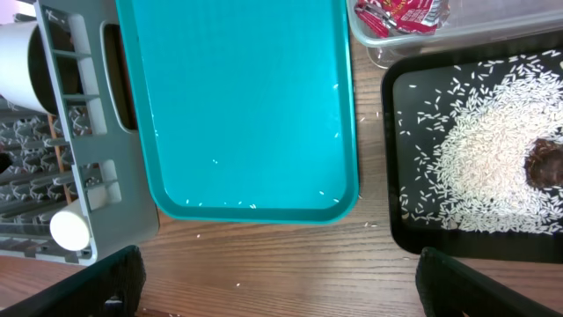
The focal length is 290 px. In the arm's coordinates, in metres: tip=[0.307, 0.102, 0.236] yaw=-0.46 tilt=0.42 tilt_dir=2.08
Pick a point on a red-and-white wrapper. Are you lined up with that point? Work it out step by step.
Red-and-white wrapper: at (409, 17)
Going straight down, the gripper lands at: (354, 150)
Offset right in the image ~ 0.040 m
Offset up in the image ~ 0.109 m
Image right, in the arm's axes = (cos(yaw), sin(yaw)) = (cos(-0.46), sin(-0.46)) = (0.896, -0.444)
Image up, in the arm's axes = (-sin(yaw), cos(yaw)) = (0.444, 0.896)
Move = offset right * image right + offset up * image up = 0.040 * (0.896, -0.444) + 0.109 * (0.444, 0.896) = (0.084, 0.080) m
Target = tip + move = (0.307, 0.102) + (0.084, 0.080) = (0.391, 0.182) m
Length of the move = sqrt(0.084**2 + 0.080**2) = 0.116 m
Lined up (within 0.02 m)? 0.116 >= 0.02, so no
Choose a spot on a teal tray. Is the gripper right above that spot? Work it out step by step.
Teal tray: at (239, 62)
Going straight down, the gripper lands at: (354, 150)
Offset right in the image ~ -0.142 m
Offset up in the image ~ 0.098 m
Image right, in the arm's axes = (cos(yaw), sin(yaw)) = (cos(-0.46), sin(-0.46)) = (0.896, -0.444)
Image up, in the arm's axes = (-sin(yaw), cos(yaw)) = (0.444, 0.896)
Move = offset right * image right + offset up * image up = -0.142 * (0.896, -0.444) + 0.098 * (0.444, 0.896) = (-0.084, 0.151) m
Target = tip + move = (0.307, 0.102) + (-0.084, 0.151) = (0.223, 0.253) m
Length of the move = sqrt((-0.084)**2 + 0.151**2) = 0.173 m
Lined up (within 0.02 m)? 0.173 >= 0.02, so no
